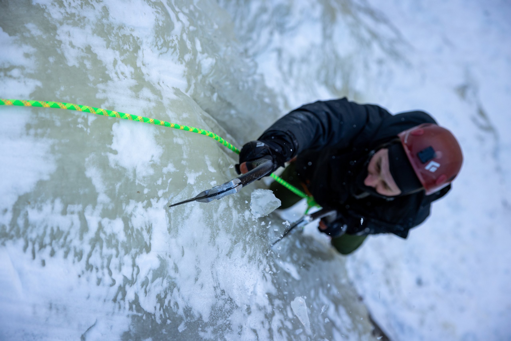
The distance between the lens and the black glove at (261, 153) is 103 centimeters.
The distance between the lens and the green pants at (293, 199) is 170 centimeters.
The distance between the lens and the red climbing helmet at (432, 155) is 120 centimeters.
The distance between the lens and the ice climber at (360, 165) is 137 centimeters.
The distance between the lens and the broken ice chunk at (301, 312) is 114 centimeters.
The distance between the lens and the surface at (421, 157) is 121 centimeters.
